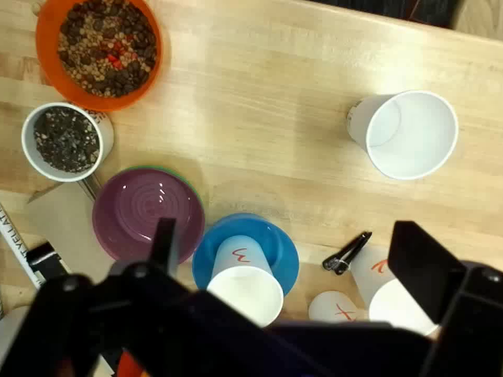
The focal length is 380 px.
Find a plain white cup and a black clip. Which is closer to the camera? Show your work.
Plain white cup: at (414, 139), depth ≈ 39.6 cm
Black clip: at (346, 254), depth ≈ 48.5 cm
Depths: 39.6 < 48.5
Closer to the camera: plain white cup
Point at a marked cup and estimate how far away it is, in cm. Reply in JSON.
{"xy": [240, 256], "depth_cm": 40.8}
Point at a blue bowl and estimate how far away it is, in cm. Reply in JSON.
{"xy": [279, 246], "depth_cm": 44.9}
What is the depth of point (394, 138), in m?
0.43
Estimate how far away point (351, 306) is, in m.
0.49
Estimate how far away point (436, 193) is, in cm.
46.3
